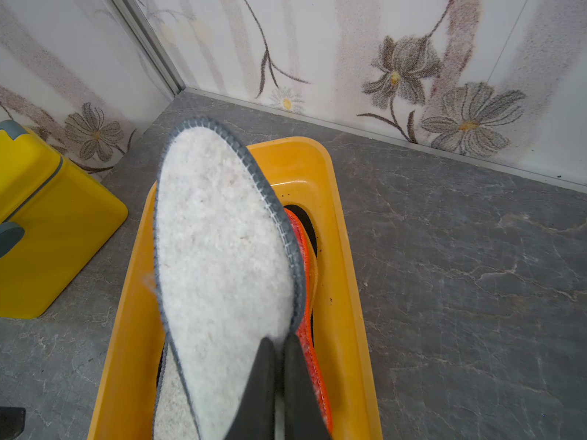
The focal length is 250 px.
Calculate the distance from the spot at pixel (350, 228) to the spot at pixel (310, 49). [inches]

about 9.7in

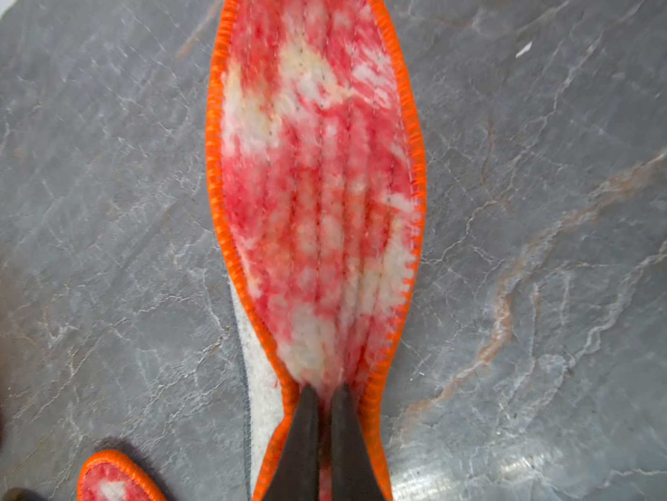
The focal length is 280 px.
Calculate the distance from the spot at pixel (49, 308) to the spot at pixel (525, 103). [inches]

about 13.8in

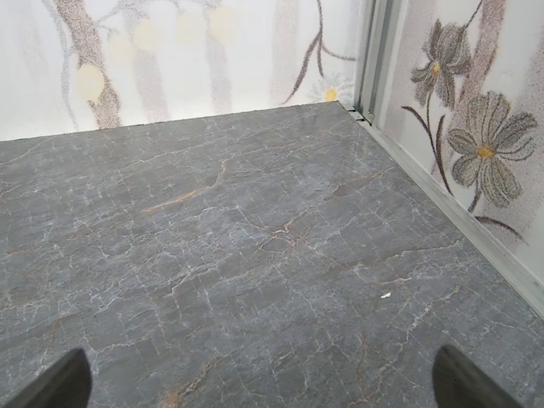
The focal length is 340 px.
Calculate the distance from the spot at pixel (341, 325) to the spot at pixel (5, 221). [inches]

about 12.2in

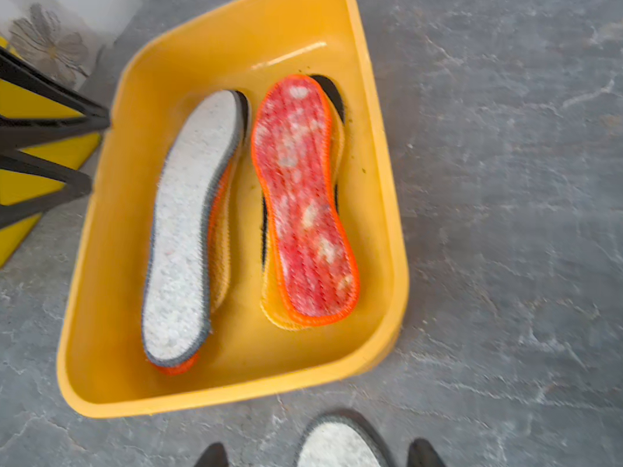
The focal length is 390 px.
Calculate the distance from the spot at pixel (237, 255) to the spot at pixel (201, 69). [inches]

about 8.5in

